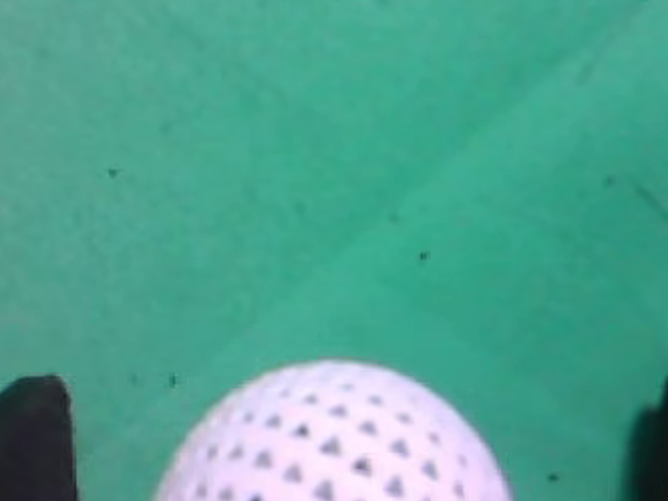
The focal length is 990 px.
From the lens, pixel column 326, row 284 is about 13 cm away.
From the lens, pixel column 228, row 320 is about 13 cm away.
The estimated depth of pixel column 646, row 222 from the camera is 13 cm.
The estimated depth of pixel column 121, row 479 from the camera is 13 cm.
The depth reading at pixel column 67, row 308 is 13 cm.
